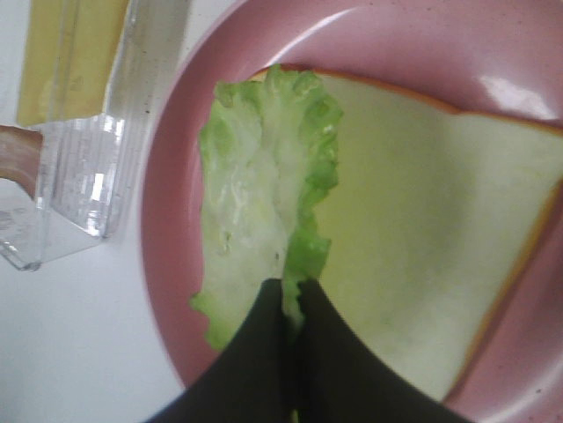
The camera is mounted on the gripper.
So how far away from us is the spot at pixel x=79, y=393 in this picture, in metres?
That's 0.313 metres.

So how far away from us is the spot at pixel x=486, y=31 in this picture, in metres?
That's 0.148 metres.

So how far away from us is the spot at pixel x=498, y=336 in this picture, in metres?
That's 0.154 metres.

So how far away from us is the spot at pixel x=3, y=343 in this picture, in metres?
That's 0.371 metres.

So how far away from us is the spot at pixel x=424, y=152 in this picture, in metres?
That's 0.145 metres.

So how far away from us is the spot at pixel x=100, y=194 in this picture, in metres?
That's 0.284 metres.

